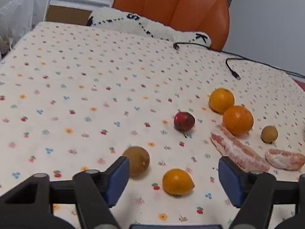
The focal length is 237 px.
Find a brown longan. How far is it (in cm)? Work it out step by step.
Location: (136, 160)
Edge pixels: (132, 146), (143, 176)
Apparent size = sqrt((143 - 132)**2 + (176 - 146)**2) = 32 px
Physical size ~ 2.9 cm
Distance = focal length * physical size / apparent size = 237 * 2.9 / 32 = 21.5 cm
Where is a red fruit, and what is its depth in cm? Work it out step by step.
Location: (184, 121)
Edge pixels: (176, 129), (190, 114)
Apparent size = sqrt((190 - 176)**2 + (129 - 114)**2) = 21 px
Physical size ~ 2.6 cm
Distance = focal length * physical size / apparent size = 237 * 2.6 / 21 = 29.3 cm
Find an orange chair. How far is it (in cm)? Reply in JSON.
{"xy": [174, 4], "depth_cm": 94.5}
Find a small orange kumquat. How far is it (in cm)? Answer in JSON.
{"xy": [177, 181], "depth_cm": 20.3}
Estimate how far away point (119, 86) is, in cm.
32.8
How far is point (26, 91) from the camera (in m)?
0.25
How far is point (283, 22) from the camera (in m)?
1.30
